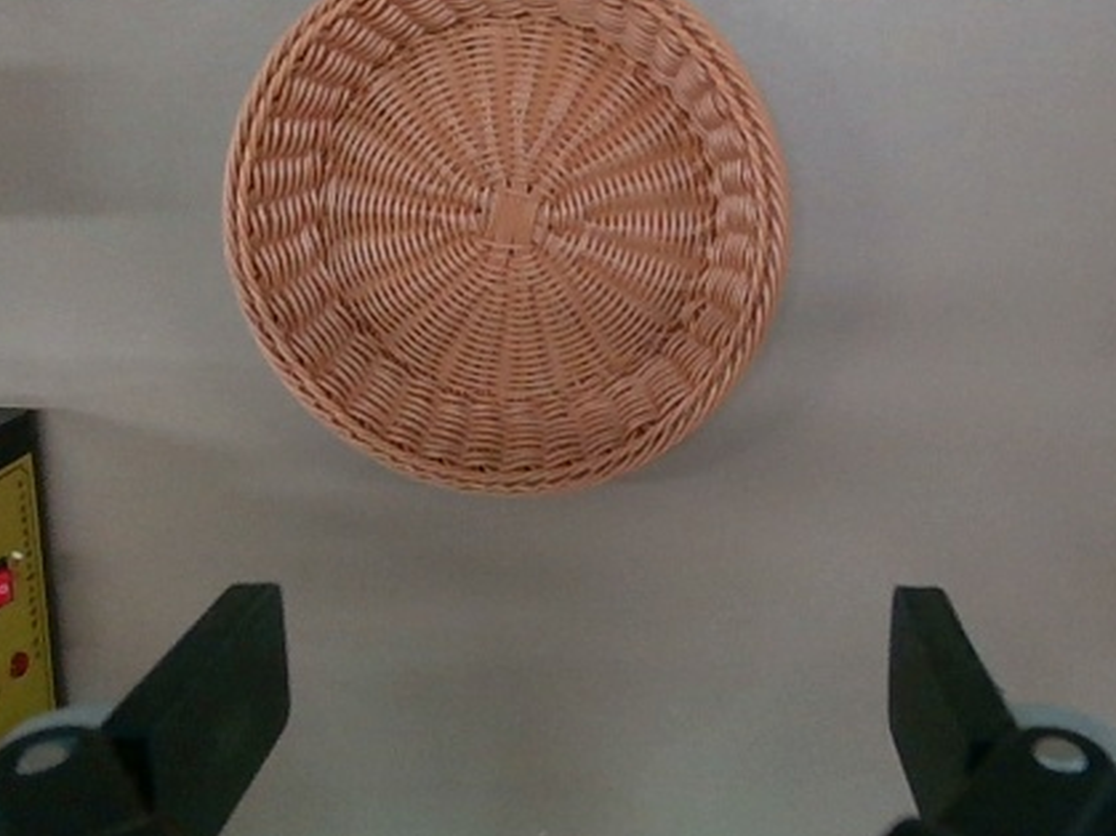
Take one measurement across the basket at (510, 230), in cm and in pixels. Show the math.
Actual span ~ 29.0 cm
Edges: (225, 214), (787, 214)
Apparent span = 787 - 225 = 562 px
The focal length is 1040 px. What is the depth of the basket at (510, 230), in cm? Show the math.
Depth = focal length * actual span / apparent span = 1040 * 29.0 / 562 = 53.7 cm
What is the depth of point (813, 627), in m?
0.640
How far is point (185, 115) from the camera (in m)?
0.576
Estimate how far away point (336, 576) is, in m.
0.629
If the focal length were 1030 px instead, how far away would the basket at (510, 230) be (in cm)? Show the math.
Depth = focal length * actual span / apparent span = 1030 * 29.0 / 562 = 53.1 cm
